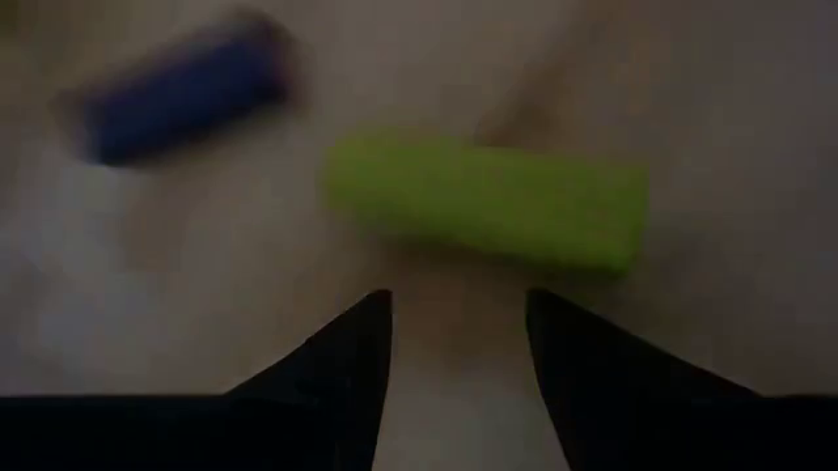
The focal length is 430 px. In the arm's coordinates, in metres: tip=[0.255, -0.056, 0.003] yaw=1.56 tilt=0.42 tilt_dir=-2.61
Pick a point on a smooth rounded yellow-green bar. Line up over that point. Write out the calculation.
Smooth rounded yellow-green bar: pixel (491, 200)
Going straight down, the gripper lands at: (466, 307)
Gap right in the image ~ 0.008 m
Gap up in the image ~ 0.028 m
Image right, in the arm's axes = (cos(yaw), sin(yaw)) = (cos(1.56), sin(1.56)) = (0.011, 1.000)
Image up, in the arm's axes = (-sin(yaw), cos(yaw)) = (-1.000, 0.011)
Move = gap right * image right + gap up * image up = 0.008 * (0.011, 1.000) + 0.028 * (-1.000, 0.011) = (-0.028, 0.008) m
New position = tip + move = (0.255, -0.056) + (-0.028, 0.008) = (0.227, -0.048) m
Distance to move = sqrt((-0.028)**2 + 0.008**2) = 0.029 m
Lined up before moving (within 0.02 m)? 0.029 >= 0.02, so no
